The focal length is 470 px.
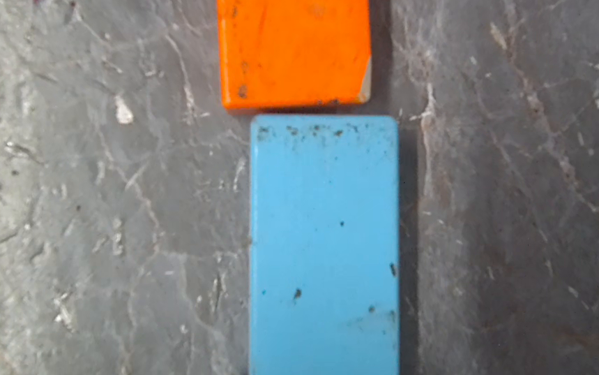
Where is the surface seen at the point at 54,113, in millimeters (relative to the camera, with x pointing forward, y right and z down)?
(99, -50, -14)

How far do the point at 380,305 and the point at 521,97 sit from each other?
0.057m

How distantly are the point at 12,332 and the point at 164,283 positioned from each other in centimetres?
3.1

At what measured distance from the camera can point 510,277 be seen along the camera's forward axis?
107mm

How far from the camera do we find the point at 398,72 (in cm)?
10.3

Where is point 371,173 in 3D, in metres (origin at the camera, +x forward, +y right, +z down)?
(0.089, 0.014, -0.003)

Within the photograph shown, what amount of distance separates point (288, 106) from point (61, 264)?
0.056 metres

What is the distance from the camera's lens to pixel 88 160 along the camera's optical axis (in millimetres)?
99

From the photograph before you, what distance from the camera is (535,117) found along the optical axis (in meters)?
0.106

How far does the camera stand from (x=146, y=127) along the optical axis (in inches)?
3.94

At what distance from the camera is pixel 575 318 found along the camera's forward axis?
108 millimetres

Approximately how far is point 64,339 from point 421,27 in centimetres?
9.8

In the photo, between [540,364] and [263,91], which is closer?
[263,91]

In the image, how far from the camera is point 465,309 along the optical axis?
4.18 inches

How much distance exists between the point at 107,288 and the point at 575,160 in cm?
10.8

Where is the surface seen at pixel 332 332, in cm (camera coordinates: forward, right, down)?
(9.0, 0.6, 2.5)

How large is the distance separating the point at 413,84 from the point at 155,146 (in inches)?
2.28

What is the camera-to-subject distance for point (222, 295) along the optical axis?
0.102 metres

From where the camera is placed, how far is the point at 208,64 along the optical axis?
100mm
